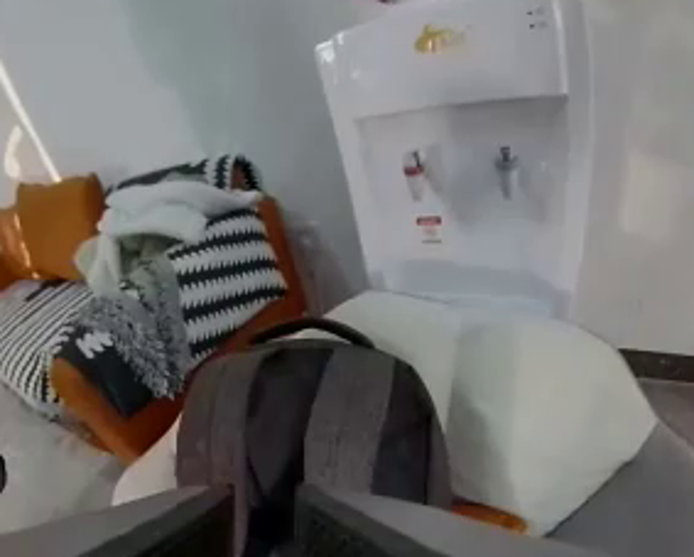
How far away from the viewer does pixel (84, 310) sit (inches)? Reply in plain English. 20.6 inches from the camera.
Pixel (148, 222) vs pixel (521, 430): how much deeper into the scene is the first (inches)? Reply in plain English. Around 11.0 inches deeper.
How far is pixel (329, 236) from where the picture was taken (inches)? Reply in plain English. Approximately 36.3 inches.
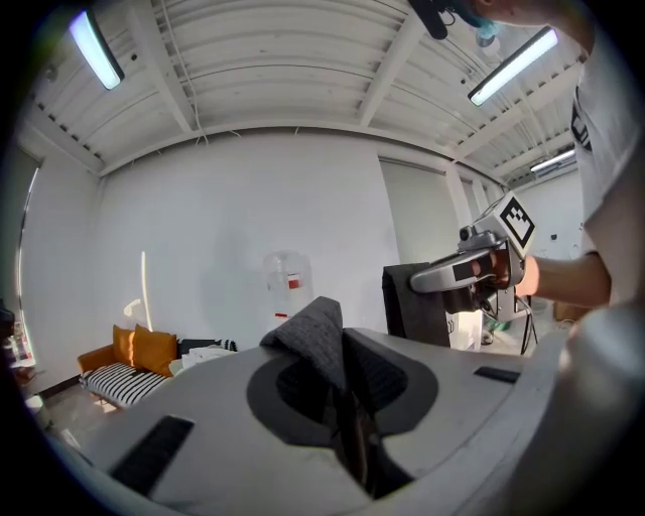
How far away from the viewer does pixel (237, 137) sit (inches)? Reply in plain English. 48.8 inches from the camera.
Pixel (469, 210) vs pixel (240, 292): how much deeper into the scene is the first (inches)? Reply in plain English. Around 26.0 inches deeper.
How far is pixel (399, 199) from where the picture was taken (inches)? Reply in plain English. Approximately 65.3 inches.
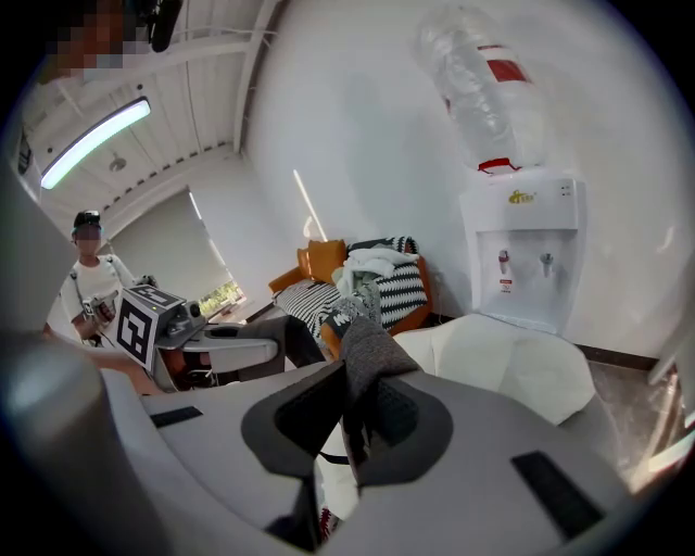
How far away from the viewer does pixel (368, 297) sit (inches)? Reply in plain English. 25.1 inches from the camera.
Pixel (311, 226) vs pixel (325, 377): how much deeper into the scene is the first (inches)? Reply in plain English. Around 59.4 inches deeper.
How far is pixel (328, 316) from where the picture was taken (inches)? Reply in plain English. Approximately 24.3 inches.
